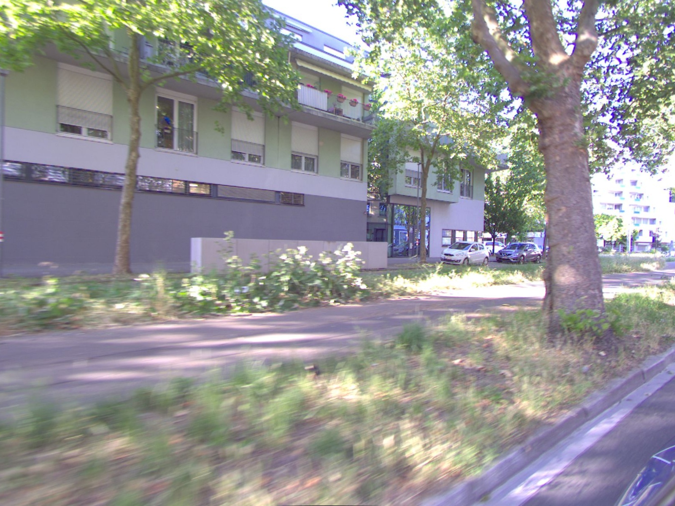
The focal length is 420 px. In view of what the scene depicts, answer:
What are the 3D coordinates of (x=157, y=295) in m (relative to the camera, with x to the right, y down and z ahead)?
(-2.76, 0.63, 6.40)

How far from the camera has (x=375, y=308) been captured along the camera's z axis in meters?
7.70

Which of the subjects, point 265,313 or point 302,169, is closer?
point 265,313

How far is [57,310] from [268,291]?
137 inches

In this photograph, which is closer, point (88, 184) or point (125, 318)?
point (125, 318)

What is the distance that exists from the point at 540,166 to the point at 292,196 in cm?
1974

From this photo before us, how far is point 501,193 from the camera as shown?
41.7 m

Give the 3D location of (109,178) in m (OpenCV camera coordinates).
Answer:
(-10.88, -3.38, 19.71)

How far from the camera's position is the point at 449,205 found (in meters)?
34.4

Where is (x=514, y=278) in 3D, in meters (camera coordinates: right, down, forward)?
(5.73, 0.81, 13.71)

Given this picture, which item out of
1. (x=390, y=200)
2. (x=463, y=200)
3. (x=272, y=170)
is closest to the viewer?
(x=272, y=170)

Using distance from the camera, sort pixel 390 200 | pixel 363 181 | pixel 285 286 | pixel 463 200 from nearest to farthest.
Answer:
pixel 285 286 → pixel 363 181 → pixel 390 200 → pixel 463 200

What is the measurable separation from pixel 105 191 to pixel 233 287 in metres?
13.2

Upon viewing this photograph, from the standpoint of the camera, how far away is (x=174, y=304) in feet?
21.4

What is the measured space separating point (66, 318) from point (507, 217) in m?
41.5

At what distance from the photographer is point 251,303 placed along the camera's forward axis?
724 cm

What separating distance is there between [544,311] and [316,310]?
11.6 ft

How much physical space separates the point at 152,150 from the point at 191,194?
8.37 feet

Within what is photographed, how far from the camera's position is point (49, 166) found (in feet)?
53.4

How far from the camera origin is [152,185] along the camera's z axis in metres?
20.4

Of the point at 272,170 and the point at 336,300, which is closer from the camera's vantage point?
the point at 336,300

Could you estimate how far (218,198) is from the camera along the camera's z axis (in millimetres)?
20999

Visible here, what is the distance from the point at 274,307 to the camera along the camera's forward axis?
7.23 m
